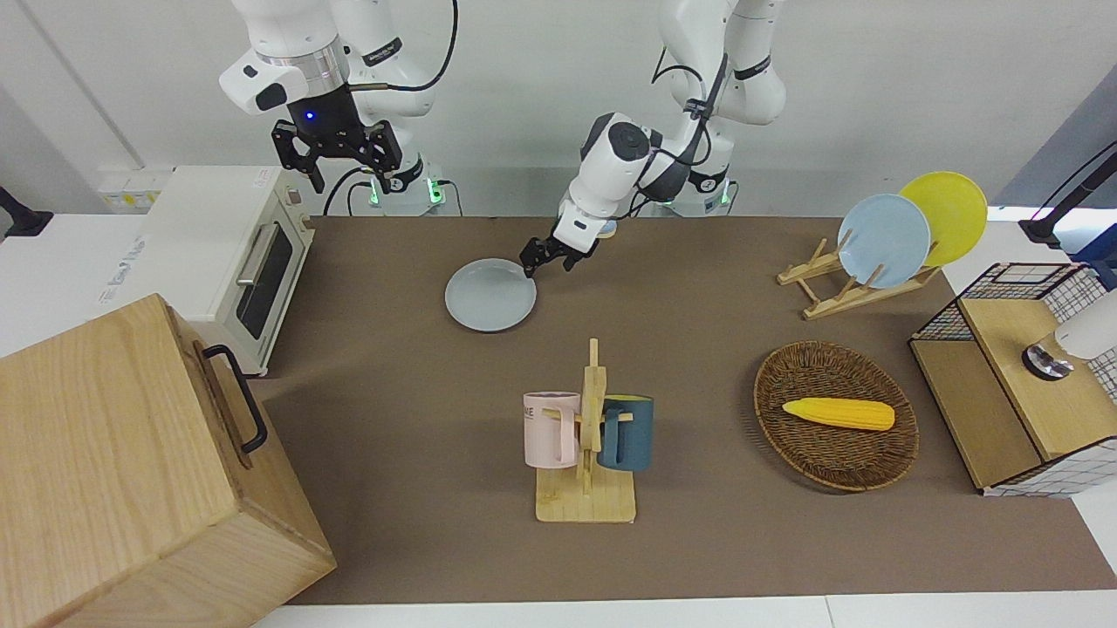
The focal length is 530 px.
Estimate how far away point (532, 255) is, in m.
0.956
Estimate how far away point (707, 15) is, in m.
0.809
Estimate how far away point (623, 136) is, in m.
0.786
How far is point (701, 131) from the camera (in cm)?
87.3
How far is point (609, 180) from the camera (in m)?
0.806
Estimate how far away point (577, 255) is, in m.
1.017
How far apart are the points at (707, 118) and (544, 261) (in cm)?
36.7
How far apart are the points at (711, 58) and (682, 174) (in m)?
0.179
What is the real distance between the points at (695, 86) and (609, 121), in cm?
15.4
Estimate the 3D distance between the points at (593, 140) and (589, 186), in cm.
7.8
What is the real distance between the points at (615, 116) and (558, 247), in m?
0.243
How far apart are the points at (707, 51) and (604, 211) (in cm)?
29.2
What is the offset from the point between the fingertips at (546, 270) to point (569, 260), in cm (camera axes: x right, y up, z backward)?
4.5, 2.1, -0.5
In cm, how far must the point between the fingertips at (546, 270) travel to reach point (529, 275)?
5.0
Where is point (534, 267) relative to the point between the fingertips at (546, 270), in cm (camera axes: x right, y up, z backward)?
-2.1, 0.1, 6.5
